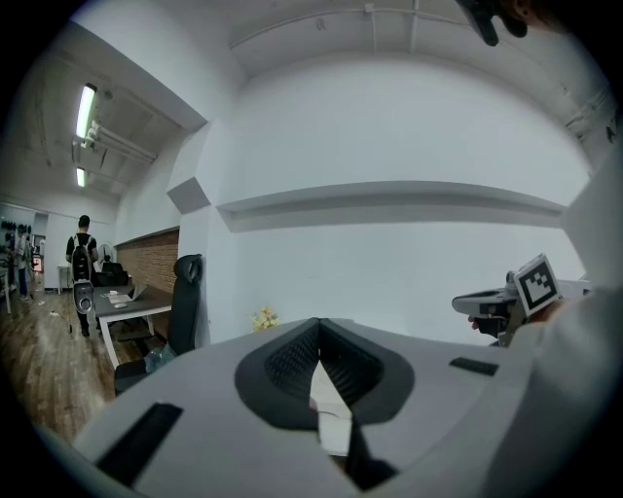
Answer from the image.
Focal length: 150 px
The depth at the spot at pixel <410, 211> is 68.4 centimeters.
The depth at the spot at pixel <392, 325> is 65.6 centimeters.
The depth at the spot at pixel <189, 214> is 86.2 centimeters.
The depth at the spot at pixel <343, 130> is 64.4 centimeters.
The depth at the spot at pixel <185, 304> is 60.5 centimeters.
